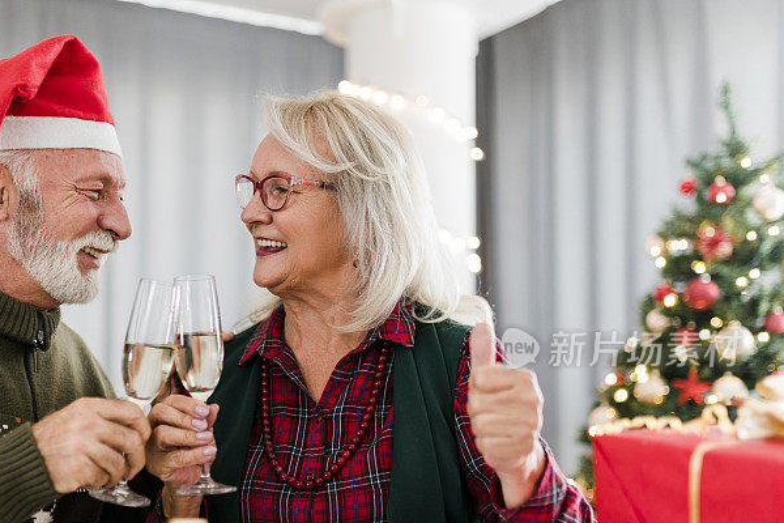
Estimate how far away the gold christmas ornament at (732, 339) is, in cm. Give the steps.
Edges: (719, 357), (749, 330)
True size ≈ 15.0 cm
Apparent size = √((749 - 719)² + (357 - 330)²) = 40 px
Focal length ≈ 880 px
Depth = focal length · true size / apparent size = 880 · 15.0 / 40 = 330.0 cm
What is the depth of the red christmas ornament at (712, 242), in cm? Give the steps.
Edges: (707, 220), (707, 260)
True size ≈ 14.8 cm
Apparent size = 260 - 220 = 40 px
Depth = focal length · true size / apparent size = 880 · 14.8 / 40 = 325.6 cm
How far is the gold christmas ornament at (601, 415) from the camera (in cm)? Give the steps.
Edges: (588, 417), (619, 417)
True size ≈ 12.4 cm
Apparent size = 619 - 588 = 31 px
Depth = focal length · true size / apparent size = 880 · 12.4 / 31 = 352.0 cm
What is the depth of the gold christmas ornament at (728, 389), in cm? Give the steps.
Edges: (719, 377), (739, 404)
True size ≈ 12.1 cm
Apparent size = √((739 - 719)² + (404 - 377)²) = 34 px
Depth = focal length · true size / apparent size = 880 · 12.1 / 34 = 313.2 cm
